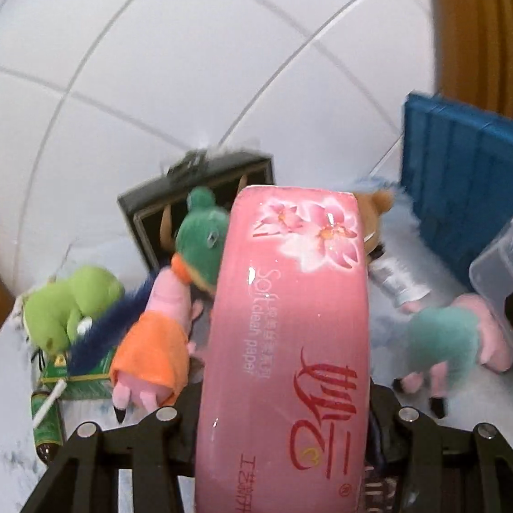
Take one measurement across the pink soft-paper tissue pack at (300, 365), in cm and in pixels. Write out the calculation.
Actual span ≈ 4.8 cm
Edge pixels: (206, 359), (368, 371)
Apparent span = √((368 − 206)² + (371 − 359)²) = 162 px
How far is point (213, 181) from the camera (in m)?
0.421
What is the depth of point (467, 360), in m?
0.264
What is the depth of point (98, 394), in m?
0.313
